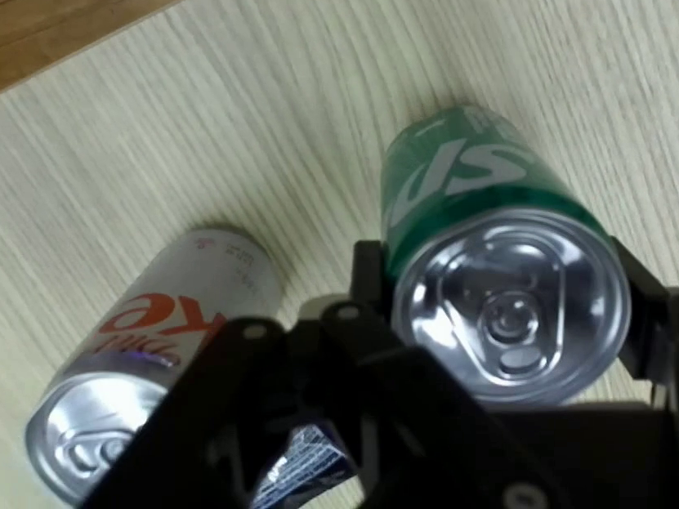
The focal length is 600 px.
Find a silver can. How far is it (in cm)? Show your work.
Position in the image: (190, 289)
Endpoints: (31, 463), (257, 244)
Size in pixels = sqrt((257 - 31)^2 + (463 - 244)^2) = 315 px
True size: about 10.9 cm
Depth = focal length * true size / size in pixels = 600 * 10.9 / 315 = 20.8 cm
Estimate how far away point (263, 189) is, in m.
0.250
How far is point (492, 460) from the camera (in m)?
0.074
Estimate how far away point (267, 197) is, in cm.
25.1
